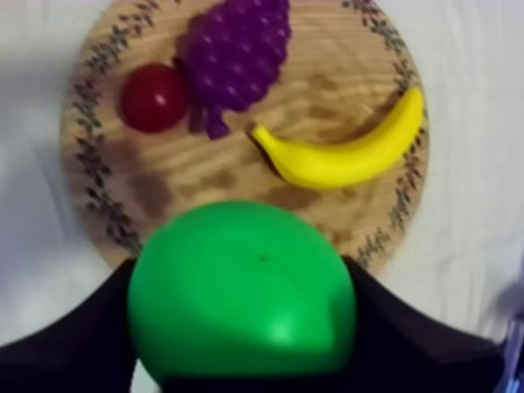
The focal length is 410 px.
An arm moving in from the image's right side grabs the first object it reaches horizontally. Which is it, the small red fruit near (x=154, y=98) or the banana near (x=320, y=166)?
The banana.
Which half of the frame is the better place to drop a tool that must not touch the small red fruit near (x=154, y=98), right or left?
Right.
